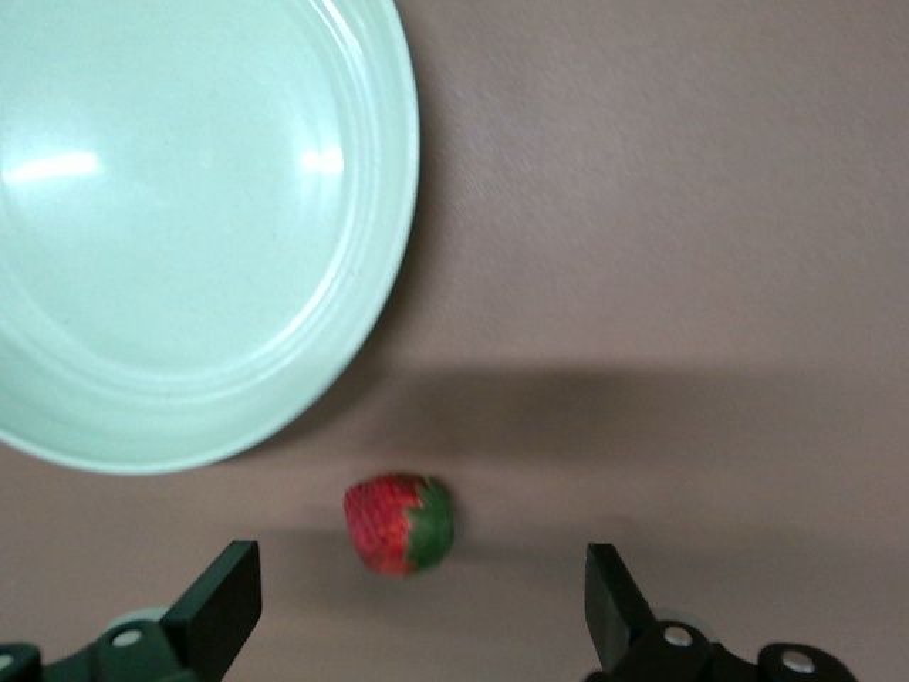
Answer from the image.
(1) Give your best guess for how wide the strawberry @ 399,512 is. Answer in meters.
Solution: about 0.032 m
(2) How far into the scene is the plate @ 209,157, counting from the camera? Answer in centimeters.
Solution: about 17.9 cm
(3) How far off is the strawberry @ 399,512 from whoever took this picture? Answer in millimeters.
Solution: about 169 mm
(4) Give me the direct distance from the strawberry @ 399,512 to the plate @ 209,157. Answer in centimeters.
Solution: about 13.0 cm
